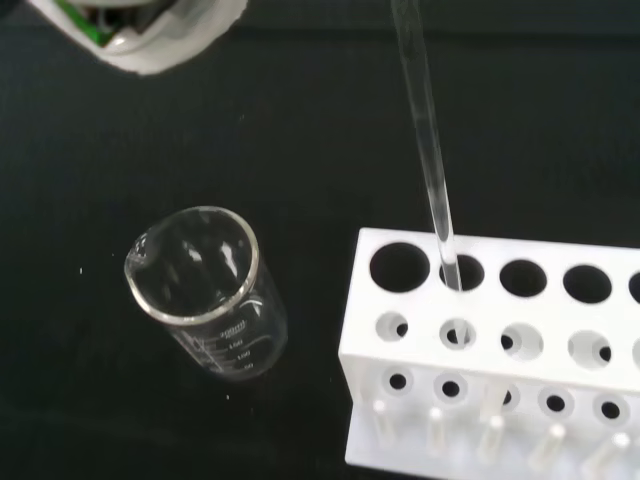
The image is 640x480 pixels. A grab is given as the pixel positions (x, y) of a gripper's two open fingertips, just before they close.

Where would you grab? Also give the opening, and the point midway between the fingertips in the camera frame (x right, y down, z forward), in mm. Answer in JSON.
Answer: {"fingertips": [[140, 337], [278, 240]], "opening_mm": 89, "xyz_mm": [-60, 25, 330]}

